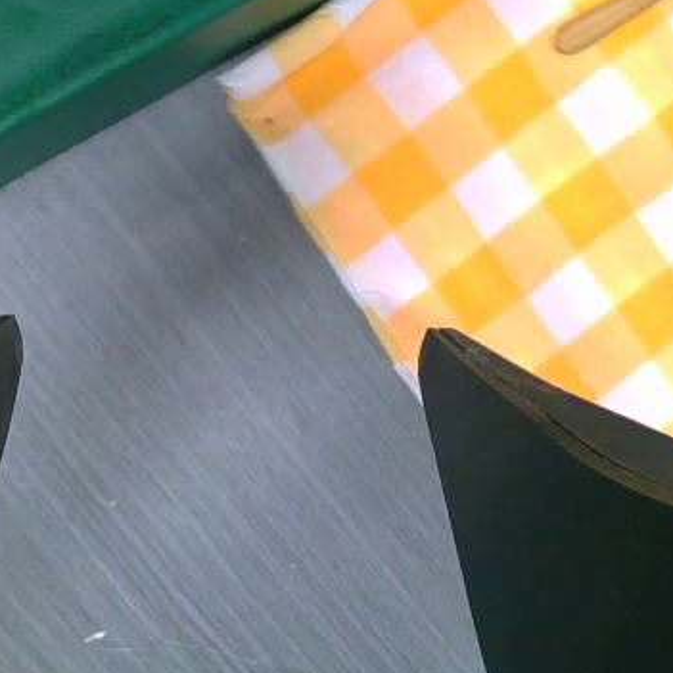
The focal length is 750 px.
In which direction and by how much should the end effector translate sideways to align with the orange checkered cloth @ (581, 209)? I need it in cm. Count left as positive.
Answer: -13.4
